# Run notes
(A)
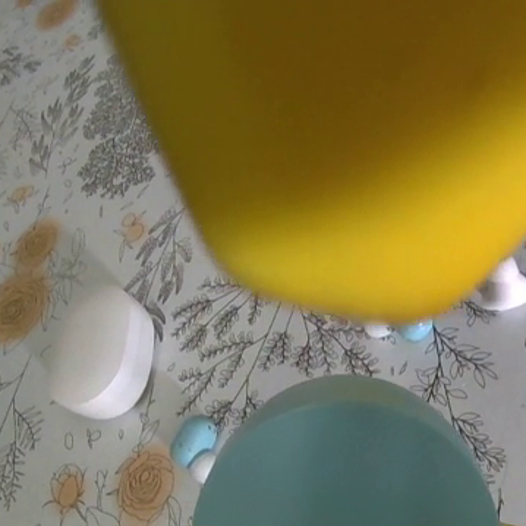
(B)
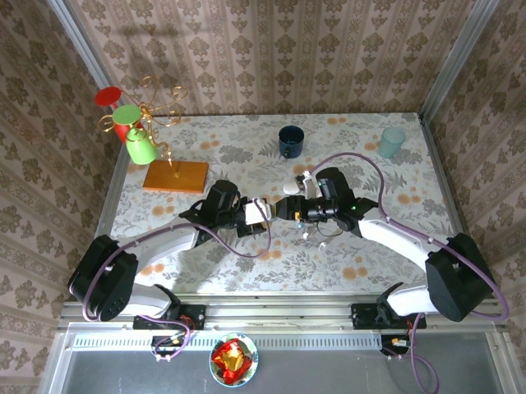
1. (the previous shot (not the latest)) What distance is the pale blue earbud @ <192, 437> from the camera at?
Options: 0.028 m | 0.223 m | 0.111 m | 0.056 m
0.223 m
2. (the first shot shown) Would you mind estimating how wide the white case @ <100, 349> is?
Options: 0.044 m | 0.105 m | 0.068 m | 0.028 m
0.044 m
